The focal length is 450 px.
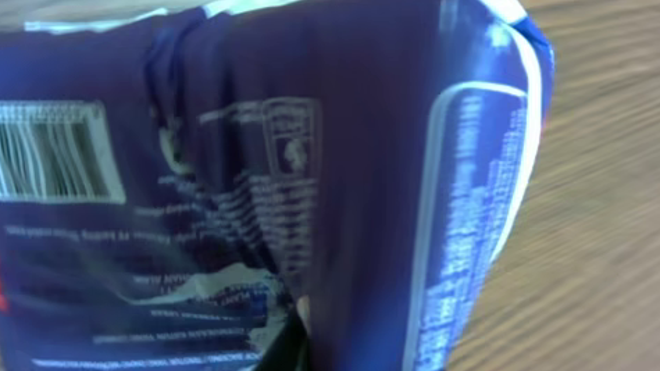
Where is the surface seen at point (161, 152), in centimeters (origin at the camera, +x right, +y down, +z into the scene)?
(-4.5, -0.9, 12.1)

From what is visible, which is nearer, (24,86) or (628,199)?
(24,86)

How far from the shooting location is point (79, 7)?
131 millimetres

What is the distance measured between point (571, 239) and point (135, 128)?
0.20m

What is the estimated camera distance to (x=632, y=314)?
0.829 feet

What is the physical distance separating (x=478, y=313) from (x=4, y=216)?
18.8 cm

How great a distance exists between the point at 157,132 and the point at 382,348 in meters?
0.08

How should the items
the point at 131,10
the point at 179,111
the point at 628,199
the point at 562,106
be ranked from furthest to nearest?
the point at 628,199
the point at 562,106
the point at 131,10
the point at 179,111

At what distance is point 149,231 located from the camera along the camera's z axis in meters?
0.13

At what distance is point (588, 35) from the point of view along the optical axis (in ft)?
0.65

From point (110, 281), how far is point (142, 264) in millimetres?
12

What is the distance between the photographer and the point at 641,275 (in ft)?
0.81

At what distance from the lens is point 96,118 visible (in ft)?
0.40

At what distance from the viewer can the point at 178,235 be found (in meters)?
0.13

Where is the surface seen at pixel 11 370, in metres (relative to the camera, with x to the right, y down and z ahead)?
(-0.099, 0.058, 0.147)

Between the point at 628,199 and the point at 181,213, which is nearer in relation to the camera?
the point at 181,213

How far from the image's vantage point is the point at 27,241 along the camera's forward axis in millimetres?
133

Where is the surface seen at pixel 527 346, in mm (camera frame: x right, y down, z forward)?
(101, 82, 228)

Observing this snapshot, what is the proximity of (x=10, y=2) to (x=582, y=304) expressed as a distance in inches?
10.80

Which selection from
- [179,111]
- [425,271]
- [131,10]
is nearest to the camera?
[425,271]

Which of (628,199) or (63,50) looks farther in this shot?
(628,199)

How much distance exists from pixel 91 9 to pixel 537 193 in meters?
0.19

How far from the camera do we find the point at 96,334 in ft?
0.47
